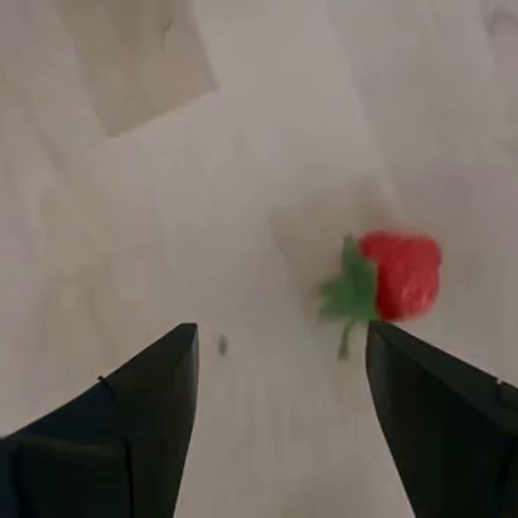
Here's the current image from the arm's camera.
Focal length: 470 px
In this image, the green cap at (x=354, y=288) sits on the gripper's right.
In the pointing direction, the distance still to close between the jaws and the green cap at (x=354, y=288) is 62 millimetres.
